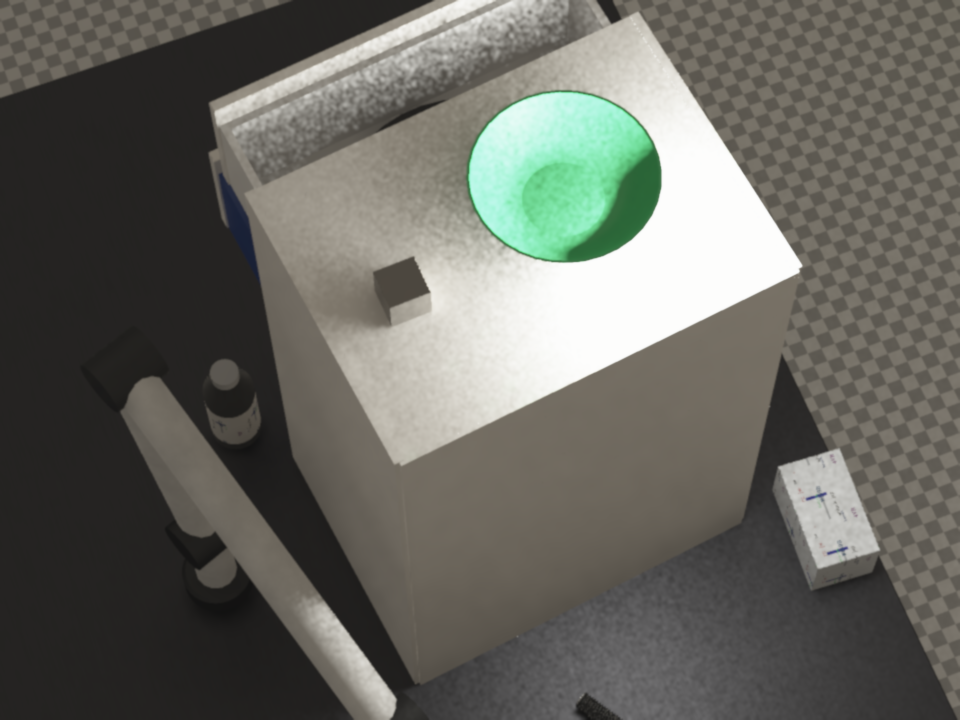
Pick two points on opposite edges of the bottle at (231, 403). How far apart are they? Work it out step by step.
Real size ≈ 5.2 cm
Edge pixels: (207, 410), (255, 398)
Size in pixels = √((255 - 207)² + (410 - 398)²) = 49 px
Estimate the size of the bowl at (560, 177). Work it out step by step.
Real size ≈ 17.1 cm
Edge pixels: (466, 177), (662, 177)
Size in pixels = 662 - 466 = 196 px
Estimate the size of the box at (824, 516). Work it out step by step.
Real size ≈ 13.5 cm
Edge pixels: (802, 459), (848, 578)
Size in pixels = √((848 - 802)² + (578 - 459)²) = 128 px
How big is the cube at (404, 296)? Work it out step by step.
Real size ≈ 5.1 cm
Edge pixels: (392, 264), (413, 318)
Size in pixels = √((413 - 392)² + (318 - 264)²) = 58 px
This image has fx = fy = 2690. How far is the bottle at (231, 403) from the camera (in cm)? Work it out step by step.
Distance = focal length × real size / size in pixels = 2690 × 5.2 / 49 = 285.5 cm
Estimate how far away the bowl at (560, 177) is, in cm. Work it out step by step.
Distance = focal length × real size / size in pixels = 2690 × 17.1 / 196 = 234.7 cm
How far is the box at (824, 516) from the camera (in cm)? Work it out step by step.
Distance = focal length × real size / size in pixels = 2690 × 13.5 / 128 = 283.7 cm
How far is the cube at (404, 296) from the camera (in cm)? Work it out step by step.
Distance = focal length × real size / size in pixels = 2690 × 5.1 / 58 = 236.5 cm
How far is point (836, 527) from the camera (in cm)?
284.2
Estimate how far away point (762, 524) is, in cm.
291.7
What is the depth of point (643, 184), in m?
2.359
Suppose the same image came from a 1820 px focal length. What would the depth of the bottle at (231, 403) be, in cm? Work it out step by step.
Distance = focal length × real size / size in pixels = 1820 × 5.2 / 49 = 193.1 cm
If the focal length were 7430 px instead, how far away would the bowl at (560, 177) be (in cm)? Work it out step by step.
Distance = focal length × real size / size in pixels = 7430 × 17.1 / 196 = 648.2 cm
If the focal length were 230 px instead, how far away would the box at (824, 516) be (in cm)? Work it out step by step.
Distance = focal length × real size / size in pixels = 230 × 13.5 / 128 = 24.3 cm
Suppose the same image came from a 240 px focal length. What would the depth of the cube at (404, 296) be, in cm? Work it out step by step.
Distance = focal length × real size / size in pixels = 240 × 5.1 / 58 = 21.1 cm
